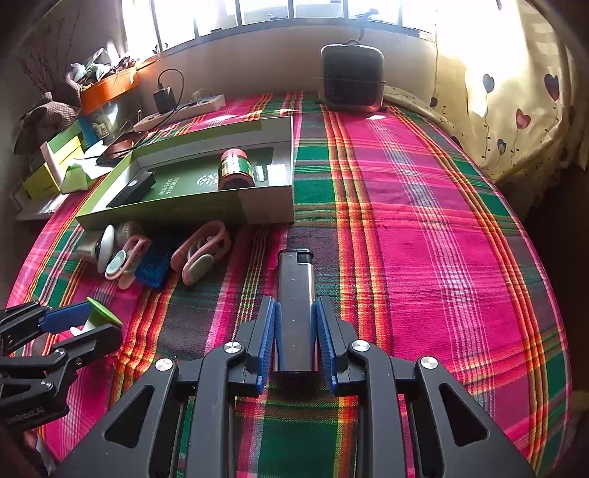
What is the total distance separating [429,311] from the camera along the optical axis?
120 millimetres

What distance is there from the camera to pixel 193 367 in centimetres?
7.0

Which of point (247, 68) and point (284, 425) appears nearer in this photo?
point (284, 425)

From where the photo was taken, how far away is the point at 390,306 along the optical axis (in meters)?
0.125

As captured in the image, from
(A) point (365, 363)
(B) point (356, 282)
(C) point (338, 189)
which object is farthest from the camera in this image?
(C) point (338, 189)

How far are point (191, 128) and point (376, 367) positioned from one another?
0.449 m

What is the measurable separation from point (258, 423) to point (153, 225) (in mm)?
175

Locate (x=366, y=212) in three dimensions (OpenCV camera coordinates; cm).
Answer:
(6.0, -2.8, 17.7)

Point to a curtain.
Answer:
(515, 92)

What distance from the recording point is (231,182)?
174 millimetres

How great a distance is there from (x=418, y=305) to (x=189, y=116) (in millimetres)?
574

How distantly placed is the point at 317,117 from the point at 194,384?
1.267 ft

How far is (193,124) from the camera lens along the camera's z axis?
0.377 m

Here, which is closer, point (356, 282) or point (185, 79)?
point (356, 282)

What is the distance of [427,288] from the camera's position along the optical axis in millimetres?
130

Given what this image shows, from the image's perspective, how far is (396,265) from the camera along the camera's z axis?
0.144 metres

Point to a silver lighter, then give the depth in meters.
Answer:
(295, 294), 0.126 meters

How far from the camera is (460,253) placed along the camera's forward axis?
0.144 metres

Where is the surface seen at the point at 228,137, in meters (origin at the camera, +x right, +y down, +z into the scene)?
(-0.083, -0.139, 0.256)
